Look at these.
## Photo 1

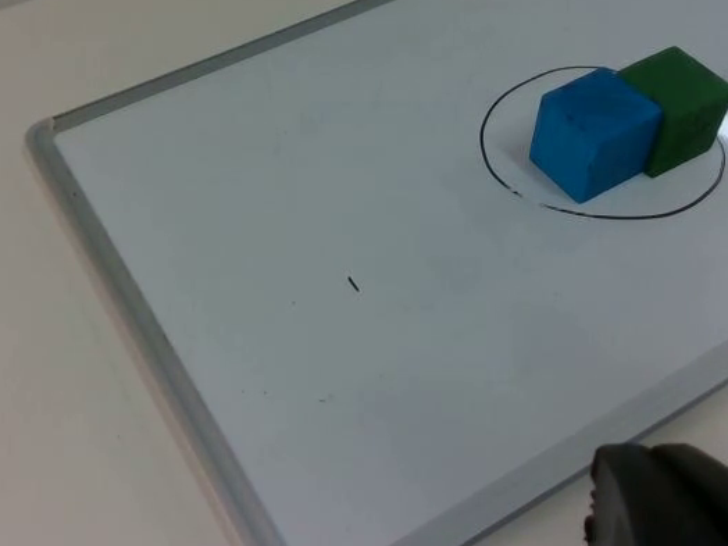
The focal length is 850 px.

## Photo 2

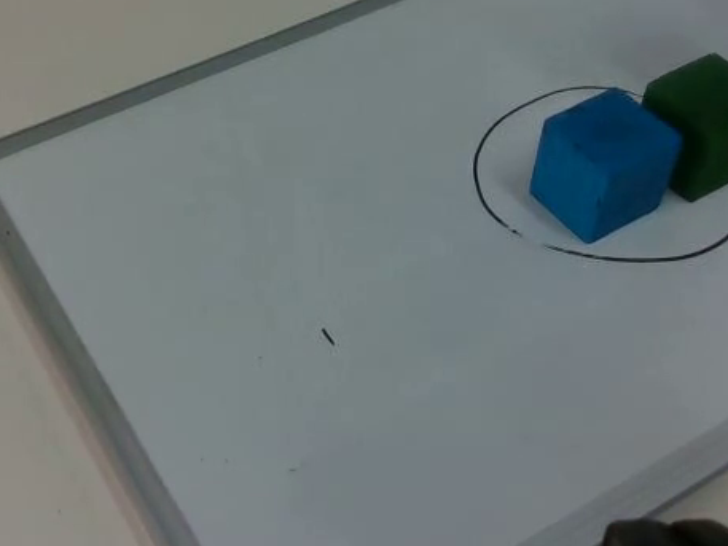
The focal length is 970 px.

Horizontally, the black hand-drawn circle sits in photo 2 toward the right.
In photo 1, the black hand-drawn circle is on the right.
